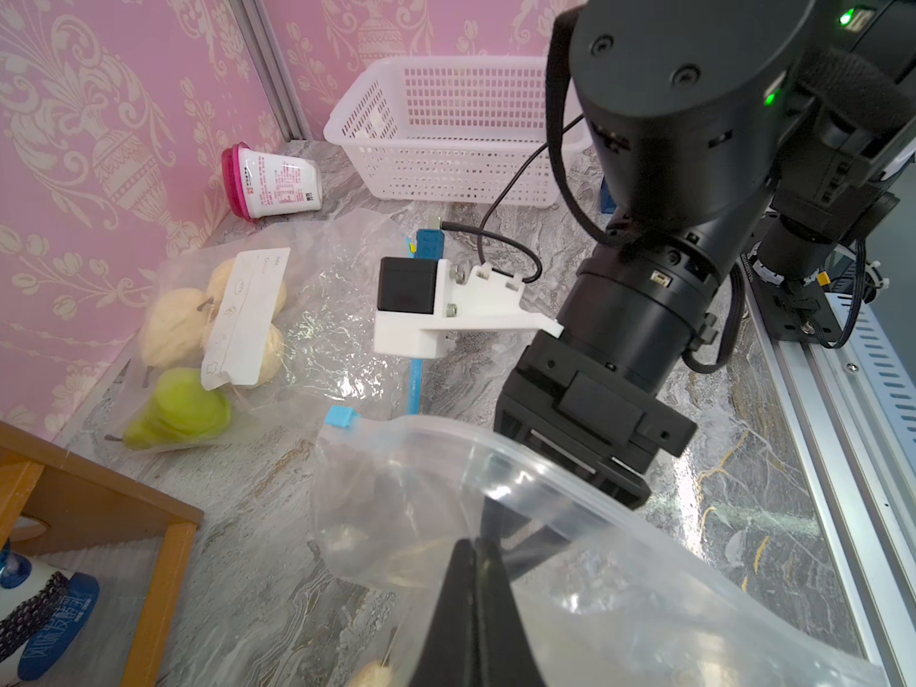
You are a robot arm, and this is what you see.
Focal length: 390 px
<question>In the unaltered camera image, is the pear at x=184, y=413 to the right or left of the gripper?</question>
<answer>Left.</answer>
<question>If a perception system reported the pear's side relative to the gripper in the camera view without error, which side would it report, right or left?</question>
<answer>Left.</answer>
